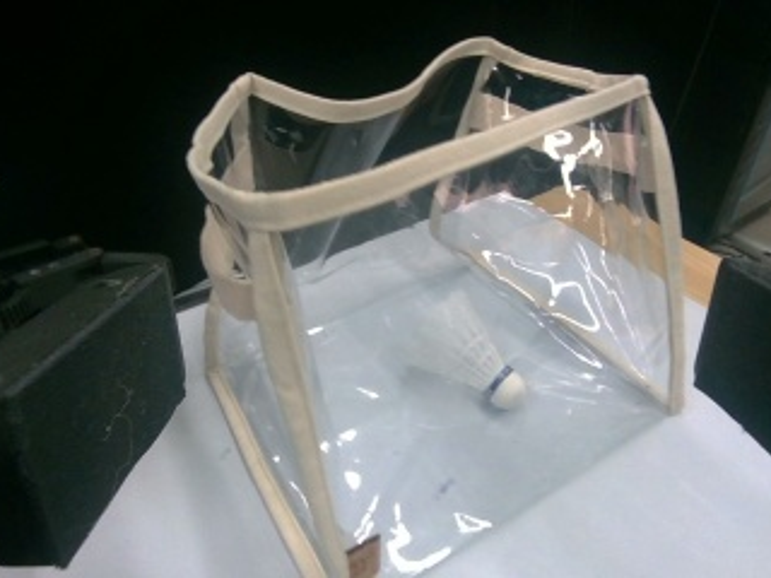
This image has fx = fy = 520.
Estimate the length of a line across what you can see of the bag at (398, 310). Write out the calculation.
Physical size ≈ 29.9 cm
Endpoints: (208, 328), (681, 285)
Size in the image = sqrt((681 - 208)^2 + (328 - 285)^2) = 475 px
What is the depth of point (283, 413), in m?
0.170
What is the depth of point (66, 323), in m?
0.067
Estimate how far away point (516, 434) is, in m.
0.328
